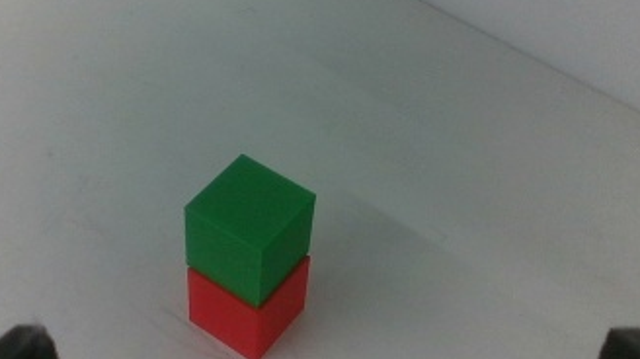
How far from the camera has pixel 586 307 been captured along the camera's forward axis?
56.5cm

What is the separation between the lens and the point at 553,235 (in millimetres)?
603

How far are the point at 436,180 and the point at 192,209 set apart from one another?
0.743 ft

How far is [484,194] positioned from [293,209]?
20.6 centimetres

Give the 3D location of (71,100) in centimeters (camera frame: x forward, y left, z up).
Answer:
(64.0, 18.3, 5.8)

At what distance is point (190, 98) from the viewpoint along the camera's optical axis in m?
0.66

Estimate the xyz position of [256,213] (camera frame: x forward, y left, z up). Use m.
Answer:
(0.455, 0.033, -0.018)

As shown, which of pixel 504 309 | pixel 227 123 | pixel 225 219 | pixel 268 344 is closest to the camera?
pixel 225 219

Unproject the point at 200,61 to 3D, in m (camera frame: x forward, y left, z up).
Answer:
(0.687, 0.094, 0.093)

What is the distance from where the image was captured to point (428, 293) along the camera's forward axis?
557 millimetres

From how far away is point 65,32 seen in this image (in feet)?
2.27

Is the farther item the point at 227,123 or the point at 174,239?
the point at 227,123

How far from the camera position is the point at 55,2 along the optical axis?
0.72 meters

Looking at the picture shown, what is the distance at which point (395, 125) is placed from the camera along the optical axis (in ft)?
2.17

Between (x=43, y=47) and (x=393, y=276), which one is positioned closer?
(x=393, y=276)

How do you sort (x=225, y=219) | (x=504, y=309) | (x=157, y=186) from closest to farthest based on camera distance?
(x=225, y=219) → (x=504, y=309) → (x=157, y=186)

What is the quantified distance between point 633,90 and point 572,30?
66 millimetres

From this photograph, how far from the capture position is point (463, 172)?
0.64m

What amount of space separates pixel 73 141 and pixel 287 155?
0.498 feet

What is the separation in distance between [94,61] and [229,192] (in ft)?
0.87

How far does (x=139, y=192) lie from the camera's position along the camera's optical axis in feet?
1.93

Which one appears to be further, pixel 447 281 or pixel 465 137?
pixel 465 137

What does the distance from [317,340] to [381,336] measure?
0.127ft
